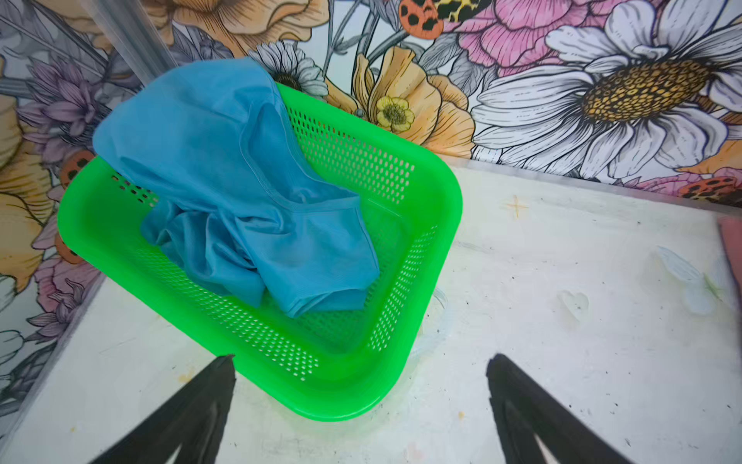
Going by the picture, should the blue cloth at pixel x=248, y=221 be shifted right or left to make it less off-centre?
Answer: Right
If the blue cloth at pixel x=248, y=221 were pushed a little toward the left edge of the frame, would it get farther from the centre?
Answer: Yes
